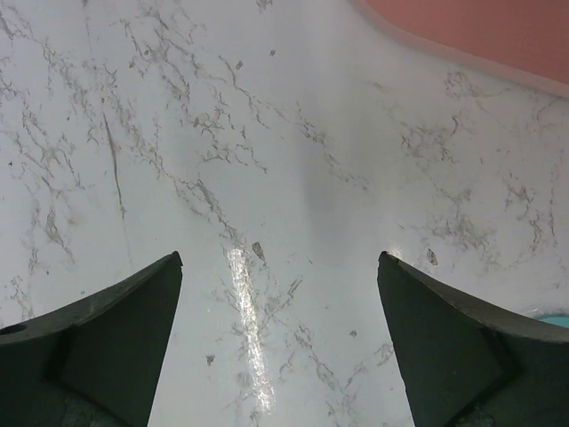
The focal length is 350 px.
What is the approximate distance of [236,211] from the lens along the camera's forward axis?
0.899ft

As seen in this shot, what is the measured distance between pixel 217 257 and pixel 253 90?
0.439 feet

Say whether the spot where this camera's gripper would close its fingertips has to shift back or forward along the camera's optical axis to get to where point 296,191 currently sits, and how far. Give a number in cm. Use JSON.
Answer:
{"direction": "forward", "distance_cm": 11.5}

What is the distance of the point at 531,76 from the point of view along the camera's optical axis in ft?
0.693

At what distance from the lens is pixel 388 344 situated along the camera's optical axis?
257 millimetres

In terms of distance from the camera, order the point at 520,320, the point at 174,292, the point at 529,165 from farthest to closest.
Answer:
the point at 529,165
the point at 174,292
the point at 520,320

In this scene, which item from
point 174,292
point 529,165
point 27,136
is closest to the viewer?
point 174,292

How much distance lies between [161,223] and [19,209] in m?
0.142

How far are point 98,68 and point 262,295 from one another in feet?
0.768

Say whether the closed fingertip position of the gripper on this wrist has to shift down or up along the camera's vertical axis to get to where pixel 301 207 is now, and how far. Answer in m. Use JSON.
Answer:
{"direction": "up", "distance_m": 0.026}

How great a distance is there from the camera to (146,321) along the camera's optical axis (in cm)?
11.1

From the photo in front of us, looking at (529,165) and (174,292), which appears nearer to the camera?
(174,292)

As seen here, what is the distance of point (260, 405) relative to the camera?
279 millimetres

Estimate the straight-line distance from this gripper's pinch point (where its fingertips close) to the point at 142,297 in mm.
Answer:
59

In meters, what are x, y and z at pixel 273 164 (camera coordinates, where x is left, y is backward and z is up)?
(0.007, -0.267, 0.038)

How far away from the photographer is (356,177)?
0.256 m

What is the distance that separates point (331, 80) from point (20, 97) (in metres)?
0.273

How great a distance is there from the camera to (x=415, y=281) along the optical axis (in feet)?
0.355

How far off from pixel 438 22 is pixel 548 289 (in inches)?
7.59

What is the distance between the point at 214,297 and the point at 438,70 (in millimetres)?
238

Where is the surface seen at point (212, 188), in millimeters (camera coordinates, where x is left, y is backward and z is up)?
(55, -277, 21)

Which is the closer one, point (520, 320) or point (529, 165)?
point (520, 320)

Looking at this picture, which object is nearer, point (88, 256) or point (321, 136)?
point (321, 136)

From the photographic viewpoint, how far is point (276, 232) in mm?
269

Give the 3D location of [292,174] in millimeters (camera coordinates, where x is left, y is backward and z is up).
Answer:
(-8, -264, 30)

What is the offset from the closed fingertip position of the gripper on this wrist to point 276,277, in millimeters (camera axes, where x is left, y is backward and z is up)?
(3, -122, -29)

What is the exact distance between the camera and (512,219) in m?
0.238
